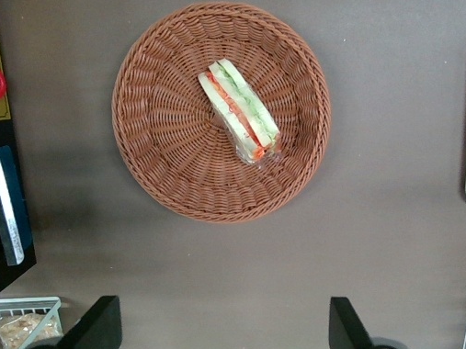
I'm trying to figure out if the sandwich or the round reddish-brown basket is closer to the camera. Which?
The sandwich.
Could you work out the distance between the sandwich at (x=240, y=111) and the round reddish-brown basket at (x=160, y=148)?
16.1 cm.
Grasp planning: width of the round reddish-brown basket?
29.0 cm.
